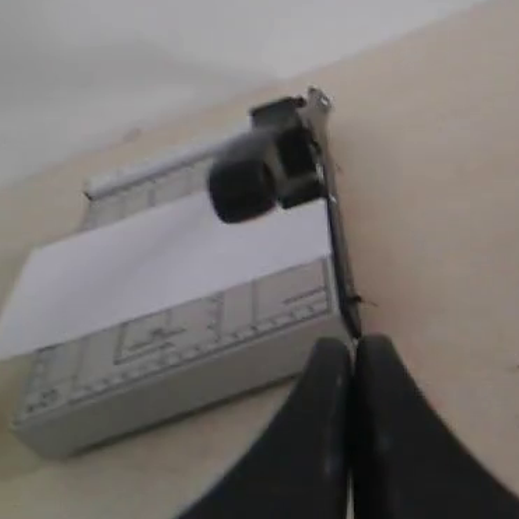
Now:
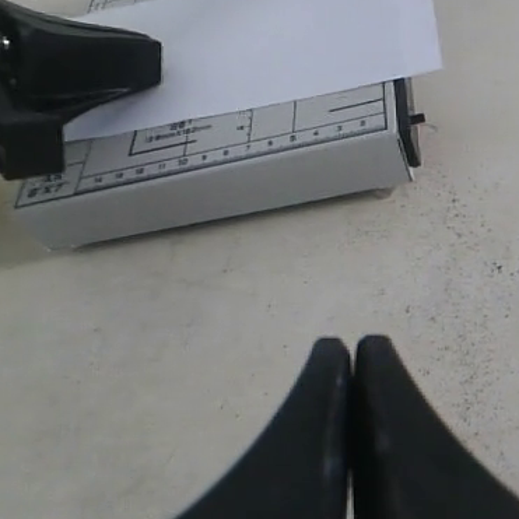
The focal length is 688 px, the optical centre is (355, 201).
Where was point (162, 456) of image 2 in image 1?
out of view
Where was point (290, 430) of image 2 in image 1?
on the gripper
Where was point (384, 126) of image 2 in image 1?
[328, 309]
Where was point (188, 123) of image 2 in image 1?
[165, 329]
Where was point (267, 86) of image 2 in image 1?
[229, 288]
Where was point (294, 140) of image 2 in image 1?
[255, 331]
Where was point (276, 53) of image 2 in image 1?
[235, 260]
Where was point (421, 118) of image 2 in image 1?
[359, 299]
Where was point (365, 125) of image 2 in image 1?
[313, 310]
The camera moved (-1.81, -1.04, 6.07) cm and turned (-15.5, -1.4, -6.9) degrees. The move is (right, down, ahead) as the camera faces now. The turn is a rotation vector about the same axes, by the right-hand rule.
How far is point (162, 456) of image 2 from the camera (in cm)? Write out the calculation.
Match in image 1: out of view, so can't triangulate
Depth ≈ 25.4 cm
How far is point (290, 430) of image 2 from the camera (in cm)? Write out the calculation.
Match in image 1: it moves with the camera, so can't triangulate
Depth ≈ 8.5 cm
